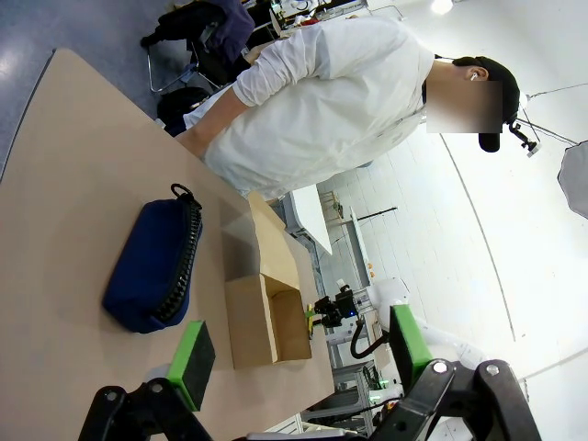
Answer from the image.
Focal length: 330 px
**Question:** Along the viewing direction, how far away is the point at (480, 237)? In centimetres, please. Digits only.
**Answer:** 401.7

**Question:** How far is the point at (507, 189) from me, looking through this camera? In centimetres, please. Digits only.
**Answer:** 402.2

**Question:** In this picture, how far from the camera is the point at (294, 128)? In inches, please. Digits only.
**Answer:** 30.4

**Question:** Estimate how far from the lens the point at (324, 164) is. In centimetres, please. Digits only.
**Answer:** 86.9

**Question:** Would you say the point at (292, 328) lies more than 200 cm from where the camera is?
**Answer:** No.

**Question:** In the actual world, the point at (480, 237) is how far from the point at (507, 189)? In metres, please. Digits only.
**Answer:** 0.822

